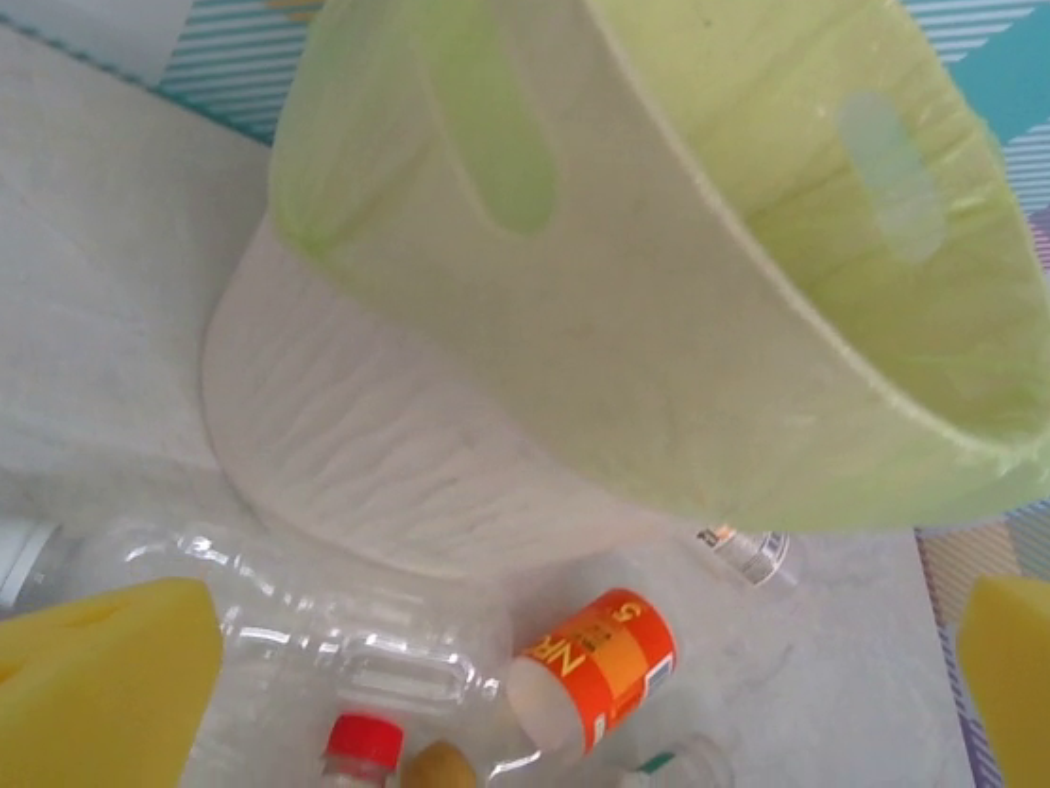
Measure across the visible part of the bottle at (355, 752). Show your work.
True size: about 2.9 cm
Edge pixels: (326, 748), (397, 759)
Size in pixels = sqrt((397 - 326)^2 + (759 - 748)^2) = 72 px
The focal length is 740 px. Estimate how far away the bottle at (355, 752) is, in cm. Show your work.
Depth = focal length * true size / size in pixels = 740 * 2.9 / 72 = 29.8 cm
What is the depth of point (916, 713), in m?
0.634
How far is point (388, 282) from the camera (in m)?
0.210
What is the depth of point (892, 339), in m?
0.309
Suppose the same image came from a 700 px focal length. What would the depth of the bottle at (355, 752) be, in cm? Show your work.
Depth = focal length * true size / size in pixels = 700 * 2.9 / 72 = 28.2 cm
